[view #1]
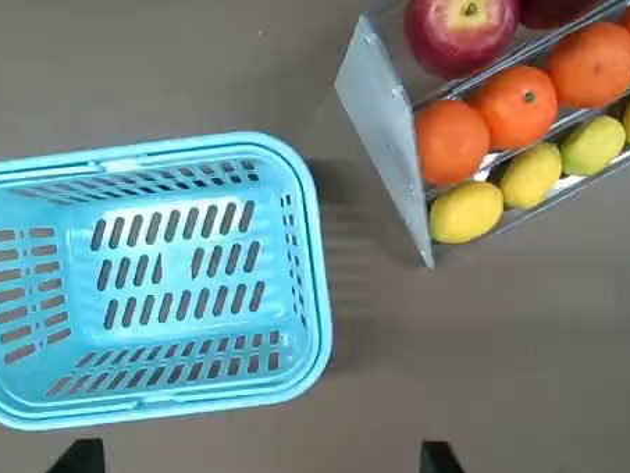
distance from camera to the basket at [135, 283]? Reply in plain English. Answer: The picture puts the basket at [135, 283] at a depth of 625 mm.
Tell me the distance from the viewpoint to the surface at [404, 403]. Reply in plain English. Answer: The camera is separated from the surface at [404, 403] by 646 mm.
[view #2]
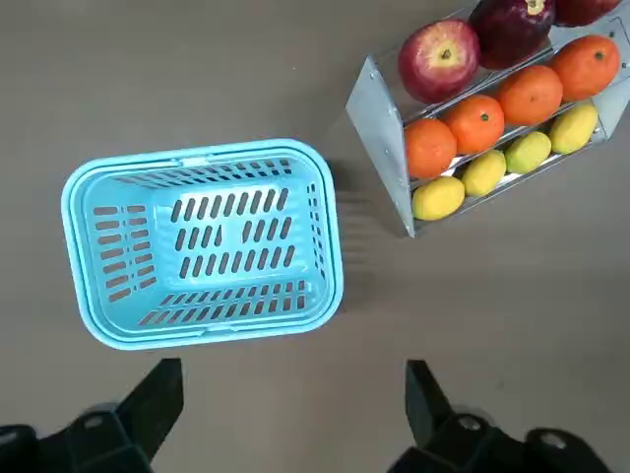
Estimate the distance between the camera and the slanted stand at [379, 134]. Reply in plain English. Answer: From the lens, the slanted stand at [379, 134] is about 499 mm away.
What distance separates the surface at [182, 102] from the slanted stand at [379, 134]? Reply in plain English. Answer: A string stretched from the surface at [182, 102] to the slanted stand at [379, 134] would measure 324 mm.
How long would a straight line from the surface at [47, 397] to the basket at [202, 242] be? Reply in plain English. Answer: Straight-line distance, the surface at [47, 397] to the basket at [202, 242]: 385 mm.
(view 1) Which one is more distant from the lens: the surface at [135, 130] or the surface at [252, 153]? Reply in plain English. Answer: Comparing the surface at [135, 130] with the surface at [252, 153], the object at greater depth is the surface at [135, 130].
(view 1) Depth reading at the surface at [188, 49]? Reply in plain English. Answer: Measured from the camera, the surface at [188, 49] is 619 mm away.
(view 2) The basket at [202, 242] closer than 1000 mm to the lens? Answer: yes
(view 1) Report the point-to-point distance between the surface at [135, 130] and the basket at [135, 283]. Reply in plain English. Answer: The distance from the surface at [135, 130] to the basket at [135, 283] is 177 mm.
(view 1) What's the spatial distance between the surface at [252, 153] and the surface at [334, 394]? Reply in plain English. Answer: Measured point to point, the surface at [252, 153] and the surface at [334, 394] are 327 mm apart.
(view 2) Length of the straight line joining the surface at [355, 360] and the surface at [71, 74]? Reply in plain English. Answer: distance from the surface at [355, 360] to the surface at [71, 74] is roughly 655 mm
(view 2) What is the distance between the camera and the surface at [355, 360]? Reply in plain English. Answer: The camera is separated from the surface at [355, 360] by 657 mm.
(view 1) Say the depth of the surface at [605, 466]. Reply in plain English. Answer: The picture puts the surface at [605, 466] at a depth of 661 mm.
